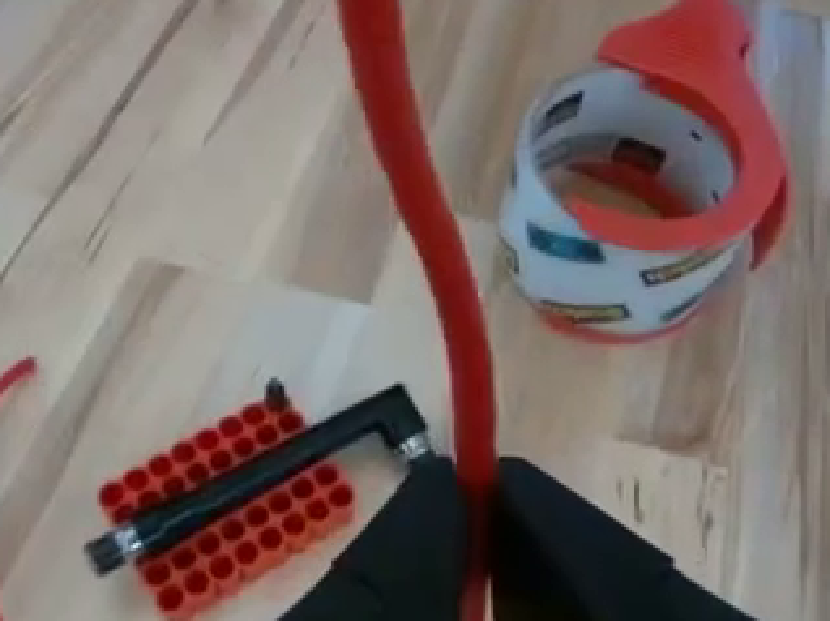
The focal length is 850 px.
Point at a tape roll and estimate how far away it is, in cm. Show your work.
Pixel: (653, 126)
Opposite edges: (517, 286), (754, 89)
Size in pixels = √((754 - 517)² + (286 - 89)²) = 308 px
Physical size ≈ 10.4 cm
Distance = focal length · physical size / size in pixels = 850 · 10.4 / 308 = 28.7 cm
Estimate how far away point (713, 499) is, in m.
0.272
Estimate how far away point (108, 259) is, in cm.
31.1
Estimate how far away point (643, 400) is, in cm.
29.0
